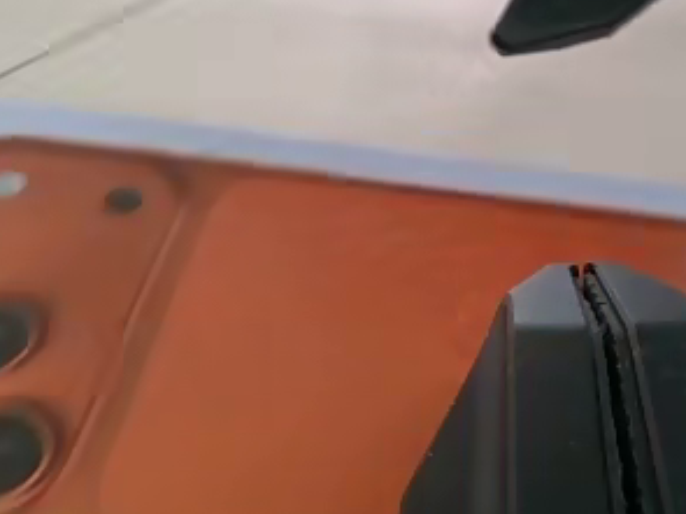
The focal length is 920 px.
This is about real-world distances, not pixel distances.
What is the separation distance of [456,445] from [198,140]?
12.3 centimetres

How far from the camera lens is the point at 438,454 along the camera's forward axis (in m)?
0.071

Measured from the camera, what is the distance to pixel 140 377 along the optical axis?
0.144 meters

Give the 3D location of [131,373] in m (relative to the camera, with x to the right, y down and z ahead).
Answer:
(-0.031, 0.017, 0.145)

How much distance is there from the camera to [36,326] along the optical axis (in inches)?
5.95

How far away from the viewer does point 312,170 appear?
0.175 metres

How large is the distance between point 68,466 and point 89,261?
0.038m

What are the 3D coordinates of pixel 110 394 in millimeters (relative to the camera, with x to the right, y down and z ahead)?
(-33, 20, 142)

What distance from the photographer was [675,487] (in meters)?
0.059

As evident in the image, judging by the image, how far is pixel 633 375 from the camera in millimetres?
69

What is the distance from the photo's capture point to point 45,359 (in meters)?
0.147

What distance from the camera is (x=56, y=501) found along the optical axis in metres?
0.131

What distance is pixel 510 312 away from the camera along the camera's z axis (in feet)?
0.259

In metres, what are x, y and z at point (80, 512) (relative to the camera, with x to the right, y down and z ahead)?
(-0.034, 0.033, 0.129)

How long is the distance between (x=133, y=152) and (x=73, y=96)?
0.540 feet
